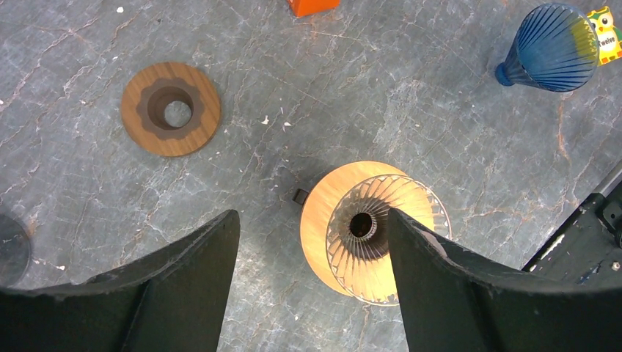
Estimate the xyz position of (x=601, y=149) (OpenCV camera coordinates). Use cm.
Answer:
(38.1, -3.7, 42.1)

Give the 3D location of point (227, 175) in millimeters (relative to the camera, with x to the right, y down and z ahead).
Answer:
(-100, -2, 359)

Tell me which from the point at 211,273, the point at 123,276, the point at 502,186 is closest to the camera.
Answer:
the point at 123,276

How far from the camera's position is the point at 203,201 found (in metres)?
0.354

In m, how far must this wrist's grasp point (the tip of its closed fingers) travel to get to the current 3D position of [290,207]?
0.219

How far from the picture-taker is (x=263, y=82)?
1.209 feet

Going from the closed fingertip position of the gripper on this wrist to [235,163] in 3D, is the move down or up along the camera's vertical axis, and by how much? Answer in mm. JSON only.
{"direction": "up", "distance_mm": 33}

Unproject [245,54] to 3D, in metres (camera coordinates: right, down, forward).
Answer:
(-0.082, -0.142, 0.367)

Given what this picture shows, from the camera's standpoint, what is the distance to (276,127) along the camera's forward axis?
0.368 m

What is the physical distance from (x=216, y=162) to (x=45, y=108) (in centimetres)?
18.8

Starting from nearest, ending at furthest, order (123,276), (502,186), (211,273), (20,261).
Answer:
(123,276)
(211,273)
(20,261)
(502,186)

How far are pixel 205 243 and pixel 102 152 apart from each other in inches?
12.39

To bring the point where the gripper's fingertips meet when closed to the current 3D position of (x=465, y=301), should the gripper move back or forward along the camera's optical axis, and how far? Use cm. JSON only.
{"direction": "back", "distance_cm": 7.8}

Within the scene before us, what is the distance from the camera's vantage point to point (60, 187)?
1.103 ft

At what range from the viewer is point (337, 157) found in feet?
1.230

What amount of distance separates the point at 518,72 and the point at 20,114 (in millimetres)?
539

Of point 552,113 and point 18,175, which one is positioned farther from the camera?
point 552,113

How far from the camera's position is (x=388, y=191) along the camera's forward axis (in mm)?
281

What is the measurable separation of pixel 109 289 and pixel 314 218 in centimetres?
21.5

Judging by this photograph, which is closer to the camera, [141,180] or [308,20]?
[141,180]

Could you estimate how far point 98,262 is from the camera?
1.108 ft

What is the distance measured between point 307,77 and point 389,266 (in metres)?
0.231

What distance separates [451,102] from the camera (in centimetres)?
39.7

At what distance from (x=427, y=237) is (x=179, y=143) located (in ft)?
0.953

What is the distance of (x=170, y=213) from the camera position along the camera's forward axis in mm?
349

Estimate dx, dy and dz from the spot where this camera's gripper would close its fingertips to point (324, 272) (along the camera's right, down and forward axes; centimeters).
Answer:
(0.9, 6.3, 12.2)

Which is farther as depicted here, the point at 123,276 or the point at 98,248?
the point at 98,248
